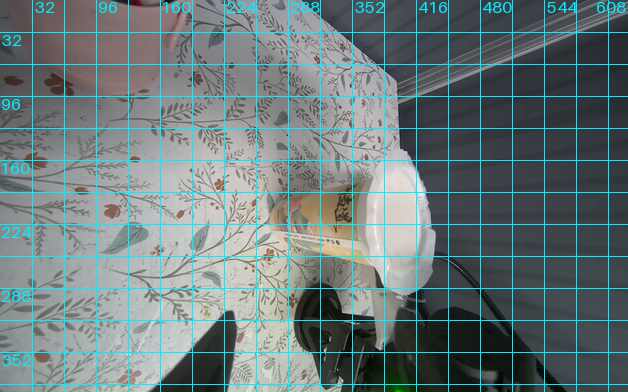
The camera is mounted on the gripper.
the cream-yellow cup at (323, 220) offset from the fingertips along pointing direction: 12 centimeters
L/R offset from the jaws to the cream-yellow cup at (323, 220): 1 centimeter right
